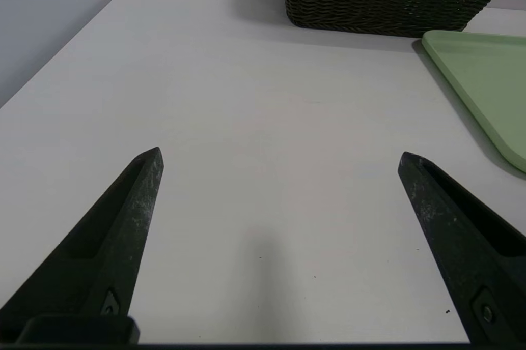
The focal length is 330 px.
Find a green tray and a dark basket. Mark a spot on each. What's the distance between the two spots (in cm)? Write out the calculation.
Green tray: at (511, 74), depth ≈ 37.8 cm
Dark basket: at (398, 9), depth ≈ 40.7 cm
Difference across the image ≈ 14.9 cm
Depth difference = 40.7 − 37.8 = 2.9 cm
Distance = √(difference across the image² + depth difference²) = √(14.9² + 2.9²) = 15.2 cm
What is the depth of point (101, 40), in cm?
38.4
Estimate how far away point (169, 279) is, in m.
0.183
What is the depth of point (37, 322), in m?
0.057
